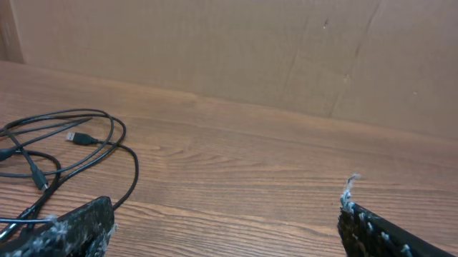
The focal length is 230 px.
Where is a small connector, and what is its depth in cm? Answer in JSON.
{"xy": [80, 138], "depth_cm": 36.2}
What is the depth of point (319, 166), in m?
0.43
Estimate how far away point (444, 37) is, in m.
0.54
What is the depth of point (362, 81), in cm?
59.6
